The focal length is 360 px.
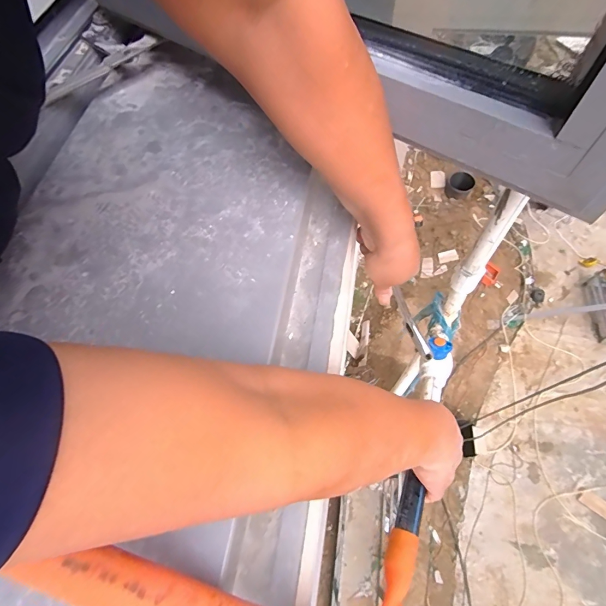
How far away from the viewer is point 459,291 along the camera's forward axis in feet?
1.632

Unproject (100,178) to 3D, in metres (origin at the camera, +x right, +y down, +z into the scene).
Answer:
(-0.208, -0.128, 0.368)

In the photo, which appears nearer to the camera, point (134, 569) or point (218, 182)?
point (134, 569)

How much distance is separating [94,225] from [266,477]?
0.296 m

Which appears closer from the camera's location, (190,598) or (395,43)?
(190,598)

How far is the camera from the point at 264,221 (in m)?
0.338

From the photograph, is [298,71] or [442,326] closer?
[298,71]

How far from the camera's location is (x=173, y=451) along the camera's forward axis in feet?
0.456

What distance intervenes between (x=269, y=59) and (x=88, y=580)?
310mm

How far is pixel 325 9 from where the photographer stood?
0.210 metres

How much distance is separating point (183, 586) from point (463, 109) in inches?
13.52

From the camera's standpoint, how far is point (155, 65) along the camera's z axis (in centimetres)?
45.0

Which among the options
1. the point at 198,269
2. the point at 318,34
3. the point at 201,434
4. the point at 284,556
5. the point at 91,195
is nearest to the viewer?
the point at 201,434

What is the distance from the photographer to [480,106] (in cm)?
24.7

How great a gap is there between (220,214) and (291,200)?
2.76 inches

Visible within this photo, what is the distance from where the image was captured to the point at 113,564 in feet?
0.608

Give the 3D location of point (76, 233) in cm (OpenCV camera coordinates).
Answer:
(-21.4, -6.6, 33.8)

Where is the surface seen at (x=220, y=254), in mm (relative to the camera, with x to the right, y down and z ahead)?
(-75, -44, 322)

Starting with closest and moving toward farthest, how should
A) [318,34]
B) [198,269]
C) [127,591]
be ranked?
[127,591] → [318,34] → [198,269]

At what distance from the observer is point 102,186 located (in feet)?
1.194

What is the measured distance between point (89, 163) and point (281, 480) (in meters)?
0.376

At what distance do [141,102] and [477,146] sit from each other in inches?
14.77

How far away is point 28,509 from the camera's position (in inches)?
4.12
